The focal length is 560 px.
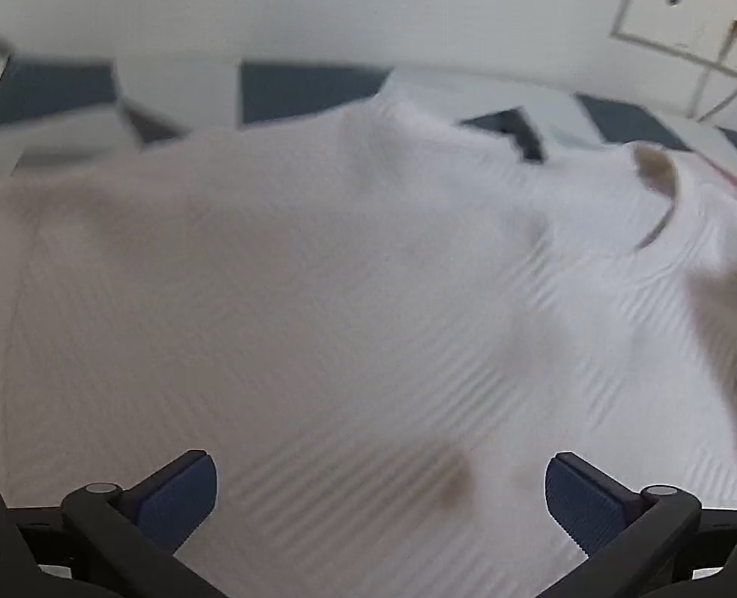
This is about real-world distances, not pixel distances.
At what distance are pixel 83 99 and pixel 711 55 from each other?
0.508 metres

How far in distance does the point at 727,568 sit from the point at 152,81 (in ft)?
1.267

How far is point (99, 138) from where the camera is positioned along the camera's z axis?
11.63 inches

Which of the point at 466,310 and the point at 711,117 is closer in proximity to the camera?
the point at 466,310

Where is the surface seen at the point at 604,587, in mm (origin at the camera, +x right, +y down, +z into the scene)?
(32, 39, 64)

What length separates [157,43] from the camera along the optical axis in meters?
0.336

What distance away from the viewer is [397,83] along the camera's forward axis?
376 millimetres

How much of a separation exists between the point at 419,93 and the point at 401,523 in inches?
11.52

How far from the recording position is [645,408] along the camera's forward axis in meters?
0.215

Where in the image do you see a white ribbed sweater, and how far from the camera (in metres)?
(303, 294), 0.225 metres

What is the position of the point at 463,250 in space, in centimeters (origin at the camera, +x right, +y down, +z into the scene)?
(4.3, -2.2, 25.2)

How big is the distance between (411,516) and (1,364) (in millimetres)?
156

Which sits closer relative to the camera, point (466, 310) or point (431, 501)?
point (431, 501)

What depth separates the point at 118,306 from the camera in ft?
0.670

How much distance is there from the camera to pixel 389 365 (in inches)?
8.29

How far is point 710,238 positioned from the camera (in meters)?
0.303

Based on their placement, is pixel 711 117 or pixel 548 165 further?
pixel 711 117

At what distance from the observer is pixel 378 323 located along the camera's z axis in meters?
0.222
